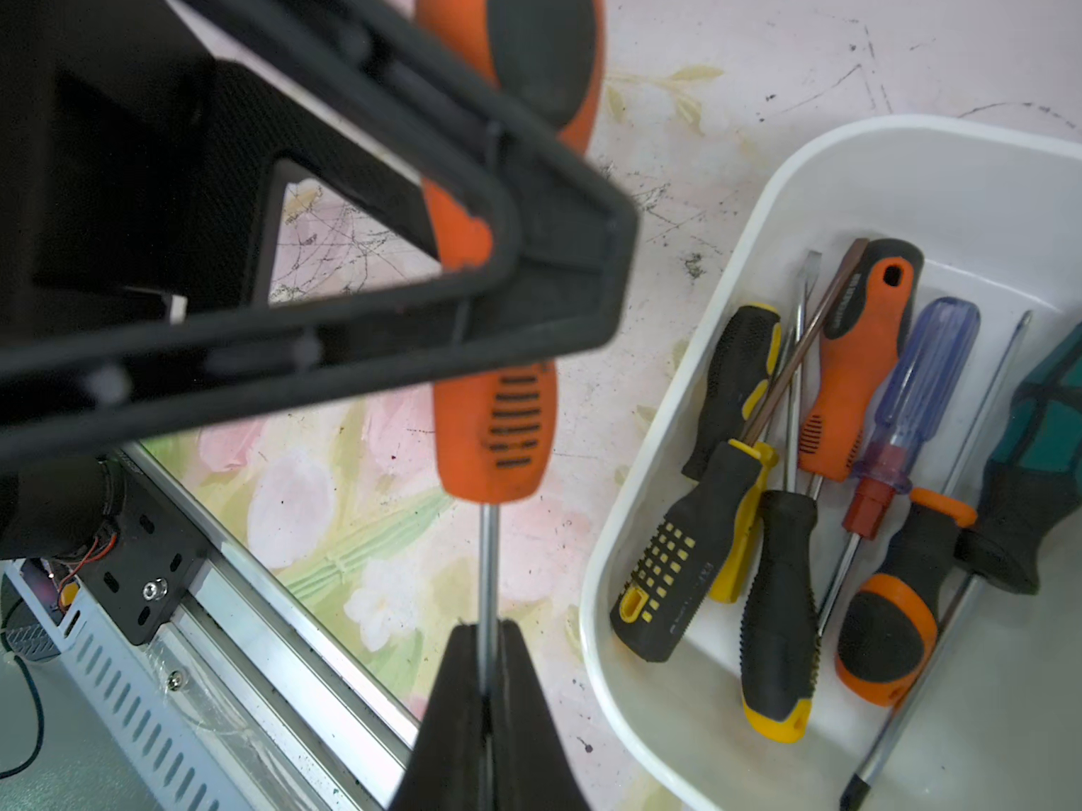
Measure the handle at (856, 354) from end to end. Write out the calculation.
Actual size ~ 9.9 cm
Endpoints: (817, 473), (895, 239)
Size in the image = sqrt((895 - 817)**2 + (473 - 239)**2) = 247 px
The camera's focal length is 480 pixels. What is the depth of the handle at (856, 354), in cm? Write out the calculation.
Distance = focal length * actual size / size in the image = 480 * 9.9 / 247 = 19.2 cm
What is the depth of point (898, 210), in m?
0.22
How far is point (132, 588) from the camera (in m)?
0.30
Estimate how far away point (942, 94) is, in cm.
24.3
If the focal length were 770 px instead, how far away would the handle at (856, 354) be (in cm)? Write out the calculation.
Distance = focal length * actual size / size in the image = 770 * 9.9 / 247 = 30.9 cm
